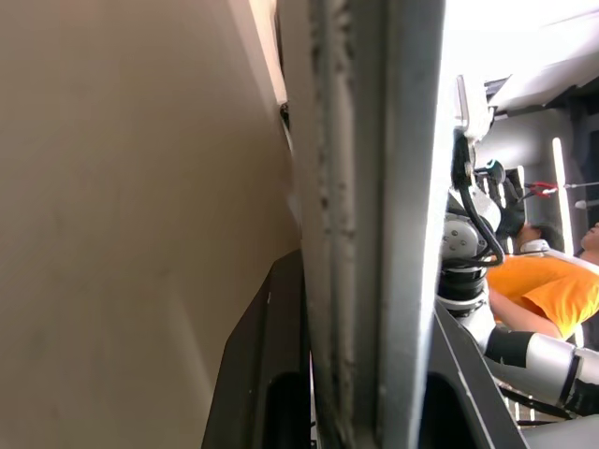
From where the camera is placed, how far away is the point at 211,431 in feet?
0.195

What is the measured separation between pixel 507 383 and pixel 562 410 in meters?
0.051

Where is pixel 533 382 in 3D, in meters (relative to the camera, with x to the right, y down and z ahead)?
(0.239, 0.162, 0.371)

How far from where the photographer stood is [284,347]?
0.211 feet

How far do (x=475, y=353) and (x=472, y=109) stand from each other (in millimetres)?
186

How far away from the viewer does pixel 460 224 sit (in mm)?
301

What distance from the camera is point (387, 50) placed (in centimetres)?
4.3

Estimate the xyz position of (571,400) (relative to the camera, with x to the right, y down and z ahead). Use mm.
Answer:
(266, 174, 356)

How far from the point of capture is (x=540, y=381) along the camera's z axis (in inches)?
14.51

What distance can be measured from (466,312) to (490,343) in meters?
0.063

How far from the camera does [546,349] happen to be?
0.376 metres

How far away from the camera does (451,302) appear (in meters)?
0.361

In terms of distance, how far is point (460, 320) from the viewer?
37.3 cm

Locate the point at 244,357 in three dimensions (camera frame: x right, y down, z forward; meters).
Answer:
(-0.010, 0.024, 0.065)

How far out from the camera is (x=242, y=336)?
0.222 ft
